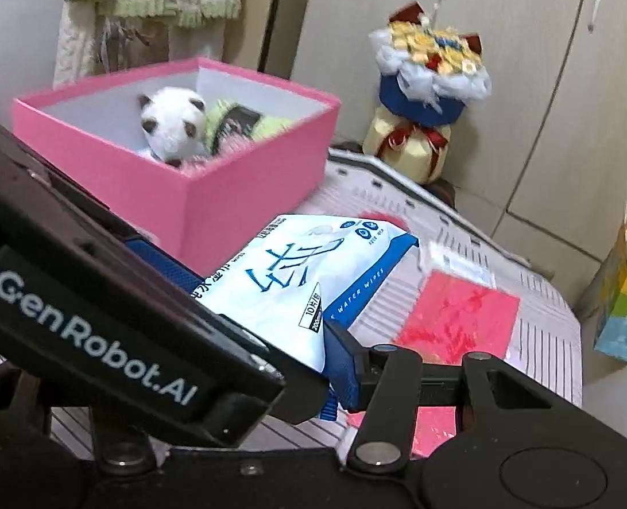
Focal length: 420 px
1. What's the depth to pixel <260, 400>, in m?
Roughly 0.072 m
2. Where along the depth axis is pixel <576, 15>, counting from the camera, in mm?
Roughly 775 mm
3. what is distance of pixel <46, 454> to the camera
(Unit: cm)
Roughly 4.9 cm
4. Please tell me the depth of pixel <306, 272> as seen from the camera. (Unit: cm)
Roughly 17.5 cm
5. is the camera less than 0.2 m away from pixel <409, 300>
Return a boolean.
False
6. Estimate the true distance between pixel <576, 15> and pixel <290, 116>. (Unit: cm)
Roughly 84.8 cm
